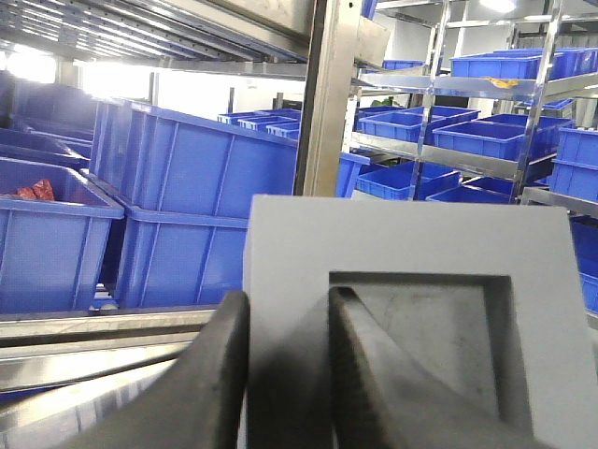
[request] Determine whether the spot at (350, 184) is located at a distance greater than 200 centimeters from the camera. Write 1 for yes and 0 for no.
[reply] 0
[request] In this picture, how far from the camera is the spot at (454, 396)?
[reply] Estimated at 7.2 centimeters.
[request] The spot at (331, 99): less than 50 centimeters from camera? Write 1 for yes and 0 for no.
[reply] 0
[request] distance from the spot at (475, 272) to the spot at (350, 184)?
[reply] About 85.0 centimeters, straight-line.
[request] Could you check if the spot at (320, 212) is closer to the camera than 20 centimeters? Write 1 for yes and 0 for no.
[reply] 1
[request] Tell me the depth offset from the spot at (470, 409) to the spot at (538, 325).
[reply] By about 4.5 centimeters.
